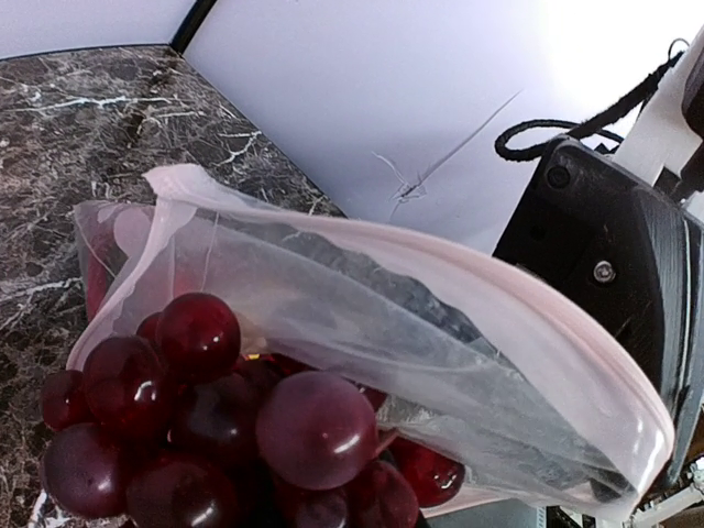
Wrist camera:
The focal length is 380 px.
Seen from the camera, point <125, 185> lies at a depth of 15.3 inches.
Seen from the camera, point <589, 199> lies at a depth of 3.8 inches.
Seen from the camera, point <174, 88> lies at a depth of 22.2 inches.
